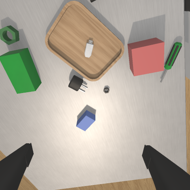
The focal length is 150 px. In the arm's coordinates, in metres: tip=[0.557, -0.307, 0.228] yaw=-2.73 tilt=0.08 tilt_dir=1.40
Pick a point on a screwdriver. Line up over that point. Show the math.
Screwdriver: pixel (171, 57)
Going straight down, the gripper lands at: (93, 64)
Error right in the image ≈ 0.164 m
Error up in the image ≈ 0.025 m
Image right, in the arm's axes = (cos(yaw), sin(yaw)) = (cos(-2.73), sin(-2.73)) = (-0.916, -0.400)
Image up, in the arm's axes = (-sin(yaw), cos(yaw)) = (0.400, -0.916)
Move = error right · image right + error up · image up = 0.164 · (-0.916, -0.400) + 0.025 · (0.400, -0.916) = (-0.140, -0.089) m
New position = tip + move = (0.557, -0.307) + (-0.140, -0.089) = (0.417, -0.396) m
Length of the move = √((-0.140)² + (-0.089)²) = 0.166 m
Lined up to begin with (within 0.02 m)? 0.166 ≥ 0.02, so no
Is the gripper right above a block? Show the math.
Block: pixel (146, 56)
Going straight down, the gripper lands at: (93, 64)
Error right in the image ≈ 0.101 m
Error up in the image ≈ 0.033 m
Image right, in the arm's axes = (cos(yaw), sin(yaw)) = (cos(-2.73), sin(-2.73)) = (-0.916, -0.400)
Image up, in the arm's axes = (-sin(yaw), cos(yaw)) = (0.400, -0.916)
Move = error right · image right + error up · image up = 0.101 · (-0.916, -0.400) + 0.033 · (0.400, -0.916) = (-0.079, -0.071) m
New position = tip + move = (0.557, -0.307) + (-0.079, -0.071) = (0.478, -0.378) m
Length of the move = √((-0.079)² + (-0.071)²) = 0.106 m
Lined up (within 0.02 m)? 0.106 ≥ 0.02, so no
